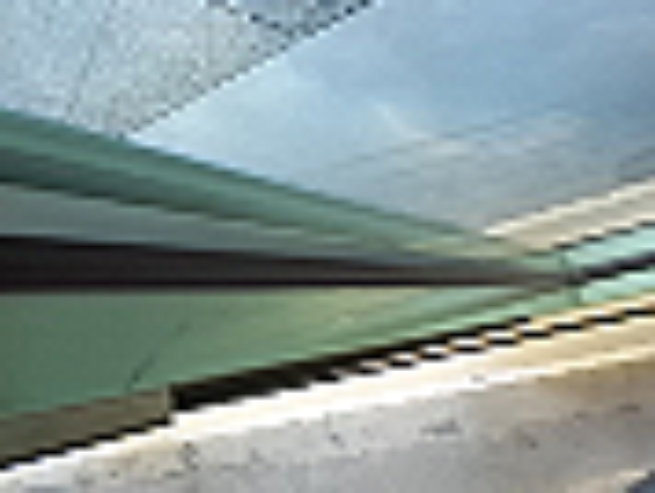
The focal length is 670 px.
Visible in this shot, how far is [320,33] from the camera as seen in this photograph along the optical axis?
41.10 inches

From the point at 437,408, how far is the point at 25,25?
3.507 feet

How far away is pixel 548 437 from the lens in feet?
3.298

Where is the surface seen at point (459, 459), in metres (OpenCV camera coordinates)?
(0.204, 0.335, 1.062)

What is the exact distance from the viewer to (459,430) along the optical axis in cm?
106.4

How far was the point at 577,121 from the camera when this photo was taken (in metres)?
0.927

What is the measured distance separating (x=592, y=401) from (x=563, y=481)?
0.126 m

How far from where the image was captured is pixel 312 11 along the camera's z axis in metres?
1.042

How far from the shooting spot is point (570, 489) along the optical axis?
988 millimetres

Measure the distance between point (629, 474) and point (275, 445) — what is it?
0.569m

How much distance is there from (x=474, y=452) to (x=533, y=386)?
13.9 cm

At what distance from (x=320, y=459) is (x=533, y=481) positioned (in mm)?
354

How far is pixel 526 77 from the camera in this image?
3.099 feet

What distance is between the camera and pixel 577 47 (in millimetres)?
920

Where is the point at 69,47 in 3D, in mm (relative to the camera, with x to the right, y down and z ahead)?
(-496, -385, 1244)

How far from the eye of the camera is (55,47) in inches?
49.59

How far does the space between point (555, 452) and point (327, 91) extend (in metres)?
0.638

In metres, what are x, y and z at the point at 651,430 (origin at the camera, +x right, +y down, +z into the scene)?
(0.433, 0.249, 0.945)
